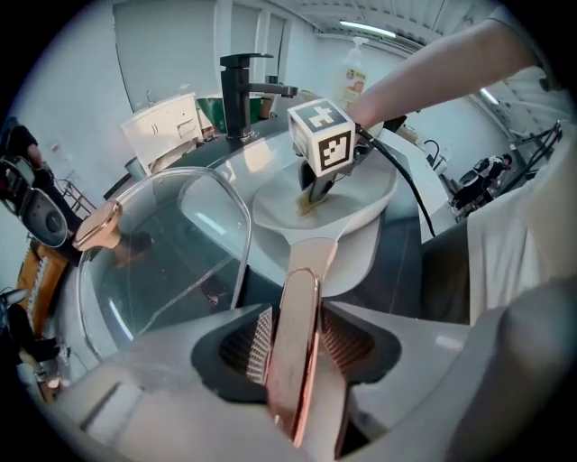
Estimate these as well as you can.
How far away does the scrubber at column 306, row 207 sit from the point where this was shot? -> Around 30.6 cm
How far away from the viewer does the spot at pixel column 336, row 111 sit? -> Around 13.4 cm
what is distance of the spot at pixel column 195, row 226 to the camera -> Around 15.2 cm
depth from camera for the spot at pixel column 250, row 133 -> Around 26.9 cm
In this picture, how far from the camera is the spot at pixel column 276, row 109? -> Around 88.6 cm
The spot at pixel column 183, row 175 or the spot at pixel column 193, row 239: which one is nearer the camera? -> The spot at pixel column 193, row 239
